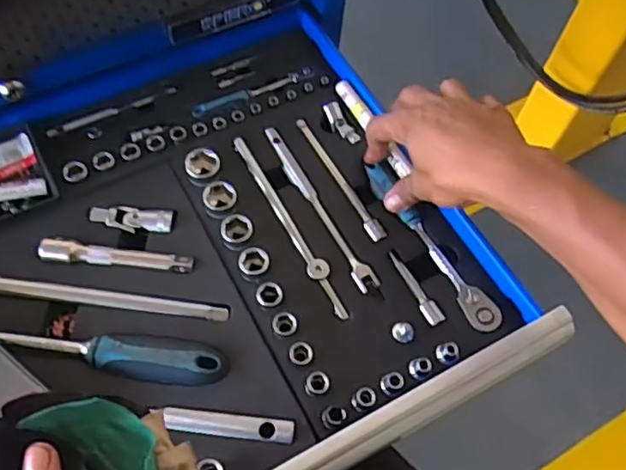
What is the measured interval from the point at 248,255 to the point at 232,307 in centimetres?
4.3

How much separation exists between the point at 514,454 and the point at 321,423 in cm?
92.0

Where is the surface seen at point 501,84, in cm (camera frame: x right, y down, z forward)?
(49.0, -39.0, 163.6)

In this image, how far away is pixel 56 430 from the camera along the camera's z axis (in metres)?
0.348

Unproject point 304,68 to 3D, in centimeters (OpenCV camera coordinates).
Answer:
(-0.8, -16.0, 59.8)

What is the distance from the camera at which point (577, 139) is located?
1.480 metres

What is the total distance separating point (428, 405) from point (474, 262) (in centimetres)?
13.1

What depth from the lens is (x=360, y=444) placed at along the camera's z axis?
0.433 meters

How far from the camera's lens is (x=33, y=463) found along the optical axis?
0.325 meters

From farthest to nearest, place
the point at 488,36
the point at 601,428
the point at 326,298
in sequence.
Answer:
the point at 488,36
the point at 601,428
the point at 326,298

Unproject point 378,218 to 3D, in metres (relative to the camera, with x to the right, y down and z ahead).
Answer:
(0.056, -0.014, 0.537)

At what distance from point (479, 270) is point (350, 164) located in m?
0.146

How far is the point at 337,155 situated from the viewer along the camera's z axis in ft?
1.858

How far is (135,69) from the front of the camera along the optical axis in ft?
1.973

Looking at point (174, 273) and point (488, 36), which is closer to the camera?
point (174, 273)

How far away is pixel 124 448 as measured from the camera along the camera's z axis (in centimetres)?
35.6

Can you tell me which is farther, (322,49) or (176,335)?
(322,49)

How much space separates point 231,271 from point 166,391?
0.106 metres

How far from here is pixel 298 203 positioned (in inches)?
21.34

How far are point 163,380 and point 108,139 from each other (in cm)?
22.9

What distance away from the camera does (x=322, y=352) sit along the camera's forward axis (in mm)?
473

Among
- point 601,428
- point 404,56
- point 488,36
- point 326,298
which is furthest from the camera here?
point 404,56
